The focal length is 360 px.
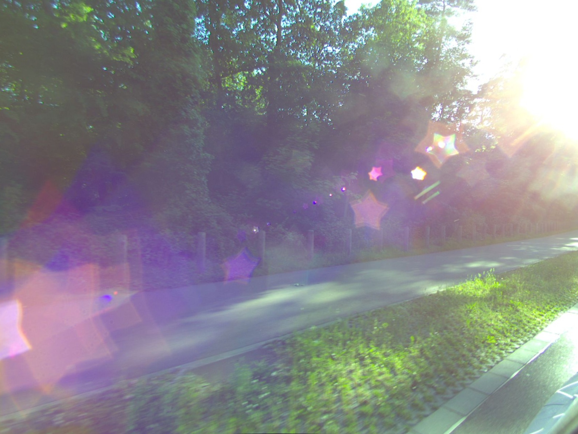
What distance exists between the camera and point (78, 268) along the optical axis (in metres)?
6.86

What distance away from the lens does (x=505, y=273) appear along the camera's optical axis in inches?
343

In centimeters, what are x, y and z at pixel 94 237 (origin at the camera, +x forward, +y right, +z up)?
(798, -439, -43)

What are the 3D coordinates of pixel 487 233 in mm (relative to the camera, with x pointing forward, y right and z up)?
(19850, 10782, -838)

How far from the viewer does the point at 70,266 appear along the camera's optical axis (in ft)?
22.0

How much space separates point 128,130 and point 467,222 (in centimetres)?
1651

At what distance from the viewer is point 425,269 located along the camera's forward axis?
30.3 ft

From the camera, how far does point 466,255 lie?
12.3 m

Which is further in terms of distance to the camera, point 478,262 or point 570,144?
point 570,144

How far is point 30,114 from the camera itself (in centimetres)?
1060

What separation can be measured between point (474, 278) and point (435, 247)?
230 inches

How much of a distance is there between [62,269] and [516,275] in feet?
31.4

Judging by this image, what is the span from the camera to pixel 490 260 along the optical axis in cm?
1121

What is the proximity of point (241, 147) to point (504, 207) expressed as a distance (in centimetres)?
1862

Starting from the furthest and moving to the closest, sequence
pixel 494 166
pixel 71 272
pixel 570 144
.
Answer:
pixel 570 144 > pixel 494 166 > pixel 71 272

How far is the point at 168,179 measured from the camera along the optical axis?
9789mm

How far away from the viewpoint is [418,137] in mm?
15297

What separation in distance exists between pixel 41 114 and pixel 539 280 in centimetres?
1440

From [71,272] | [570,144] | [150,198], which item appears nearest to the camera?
[71,272]

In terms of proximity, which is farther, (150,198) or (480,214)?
(480,214)

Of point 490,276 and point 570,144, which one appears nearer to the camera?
point 490,276

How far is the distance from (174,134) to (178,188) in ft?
4.62

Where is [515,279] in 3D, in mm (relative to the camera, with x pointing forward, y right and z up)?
(7556, 4675, -1248)
